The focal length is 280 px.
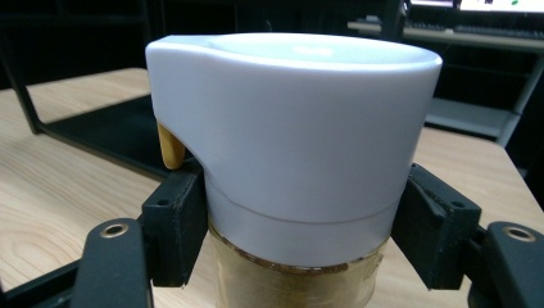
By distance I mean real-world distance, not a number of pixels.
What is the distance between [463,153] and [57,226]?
542 millimetres

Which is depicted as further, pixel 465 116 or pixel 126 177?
pixel 465 116

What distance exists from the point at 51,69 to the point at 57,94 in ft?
2.355

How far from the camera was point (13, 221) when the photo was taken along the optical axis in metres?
0.242

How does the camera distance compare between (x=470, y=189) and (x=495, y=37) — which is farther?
(x=495, y=37)

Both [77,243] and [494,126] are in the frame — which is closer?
[77,243]

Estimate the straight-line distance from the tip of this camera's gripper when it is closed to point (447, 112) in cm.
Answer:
172.2

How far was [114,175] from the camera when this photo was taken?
31.3 cm

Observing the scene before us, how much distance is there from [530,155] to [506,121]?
0.220 m

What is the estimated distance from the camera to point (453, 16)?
139.6 cm

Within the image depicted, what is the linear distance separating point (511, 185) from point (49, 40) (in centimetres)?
142.0

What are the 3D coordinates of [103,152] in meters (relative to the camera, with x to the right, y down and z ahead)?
(-0.207, -0.002, 0.341)

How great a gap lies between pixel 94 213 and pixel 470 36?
1.460 m

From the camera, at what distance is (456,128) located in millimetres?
1521

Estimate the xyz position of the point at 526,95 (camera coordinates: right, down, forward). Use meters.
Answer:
(1.212, -0.277, 1.318)

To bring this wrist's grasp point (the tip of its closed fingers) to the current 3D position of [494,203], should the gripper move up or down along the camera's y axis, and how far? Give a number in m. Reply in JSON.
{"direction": "down", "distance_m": 0.052}

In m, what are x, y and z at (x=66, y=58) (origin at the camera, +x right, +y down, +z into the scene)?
(-0.823, -0.382, 1.106)

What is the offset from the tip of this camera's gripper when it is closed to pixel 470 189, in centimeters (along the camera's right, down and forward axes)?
(24.3, 3.9, 23.9)

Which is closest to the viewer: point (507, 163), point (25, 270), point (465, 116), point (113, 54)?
point (25, 270)

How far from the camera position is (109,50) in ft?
4.018

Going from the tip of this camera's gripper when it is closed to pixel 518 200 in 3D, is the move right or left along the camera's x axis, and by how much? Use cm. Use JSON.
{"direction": "right", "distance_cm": 29.2}

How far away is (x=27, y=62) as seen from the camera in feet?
3.338

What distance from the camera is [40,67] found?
1051mm

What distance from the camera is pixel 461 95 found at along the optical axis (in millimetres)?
1509

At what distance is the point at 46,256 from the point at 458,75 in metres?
1.792

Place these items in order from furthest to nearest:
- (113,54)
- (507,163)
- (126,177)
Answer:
1. (113,54)
2. (507,163)
3. (126,177)

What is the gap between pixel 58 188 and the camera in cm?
28.6
